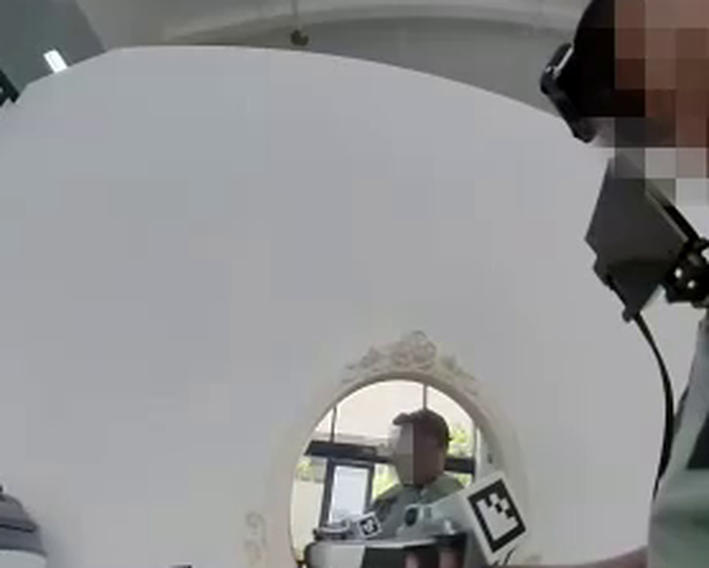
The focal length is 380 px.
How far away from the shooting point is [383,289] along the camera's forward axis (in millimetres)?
1025

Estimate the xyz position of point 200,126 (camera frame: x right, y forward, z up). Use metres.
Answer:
(-0.566, 1.477, 0.663)

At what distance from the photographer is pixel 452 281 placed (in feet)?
3.425

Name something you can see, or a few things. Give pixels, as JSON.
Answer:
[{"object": "oval mirror", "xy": [406, 469]}]

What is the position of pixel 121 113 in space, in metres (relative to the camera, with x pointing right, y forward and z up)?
(-1.032, 1.631, 0.898)

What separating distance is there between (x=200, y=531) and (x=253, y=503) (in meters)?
0.140

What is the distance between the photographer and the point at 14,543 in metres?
0.376

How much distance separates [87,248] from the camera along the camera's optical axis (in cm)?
114.1

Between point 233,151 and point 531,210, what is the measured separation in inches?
38.14

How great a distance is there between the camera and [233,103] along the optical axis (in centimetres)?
155.3

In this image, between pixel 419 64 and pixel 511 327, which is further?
pixel 419 64

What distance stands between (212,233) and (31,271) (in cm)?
74.3

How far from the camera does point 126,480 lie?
725mm

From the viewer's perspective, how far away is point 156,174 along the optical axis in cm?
132.1

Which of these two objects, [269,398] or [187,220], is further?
[187,220]

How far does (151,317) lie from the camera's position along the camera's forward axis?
0.977 metres

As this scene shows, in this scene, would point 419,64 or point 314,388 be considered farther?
point 419,64

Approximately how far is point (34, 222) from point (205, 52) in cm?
129.0
